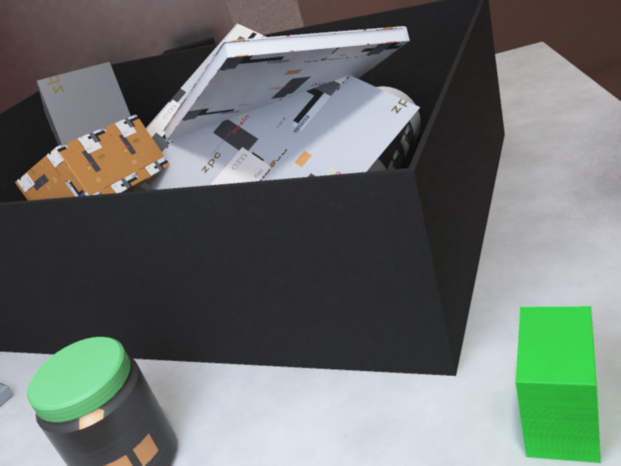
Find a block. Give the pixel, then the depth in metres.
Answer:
(558, 384), 0.347 metres

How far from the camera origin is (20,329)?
0.62m

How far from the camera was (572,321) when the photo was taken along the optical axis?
0.38 m

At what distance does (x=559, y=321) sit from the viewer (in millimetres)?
386

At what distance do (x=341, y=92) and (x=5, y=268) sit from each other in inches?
13.80

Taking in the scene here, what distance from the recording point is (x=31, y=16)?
8.509 feet

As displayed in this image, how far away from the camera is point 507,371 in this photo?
1.476 ft

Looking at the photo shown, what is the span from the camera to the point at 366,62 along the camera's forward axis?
23.07 inches

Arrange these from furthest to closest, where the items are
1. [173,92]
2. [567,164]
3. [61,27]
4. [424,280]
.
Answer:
[61,27] > [173,92] > [567,164] > [424,280]

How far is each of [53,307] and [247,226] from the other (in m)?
0.24

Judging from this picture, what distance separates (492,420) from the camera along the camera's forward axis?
1.371 ft

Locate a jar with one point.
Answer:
[100,408]

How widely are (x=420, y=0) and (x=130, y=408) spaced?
105.45 inches

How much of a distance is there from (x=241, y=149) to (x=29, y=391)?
1.033 feet

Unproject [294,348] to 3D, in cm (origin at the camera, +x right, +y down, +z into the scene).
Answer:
(-1.3, 9.1, 50.0)

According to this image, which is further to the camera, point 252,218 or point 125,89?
point 125,89

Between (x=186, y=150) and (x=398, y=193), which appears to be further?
(x=186, y=150)

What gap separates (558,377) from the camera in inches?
13.78

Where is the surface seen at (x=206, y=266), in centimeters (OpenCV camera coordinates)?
(-7.9, 2.5, 48.0)

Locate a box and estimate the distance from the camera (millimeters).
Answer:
[82,102], 706 millimeters
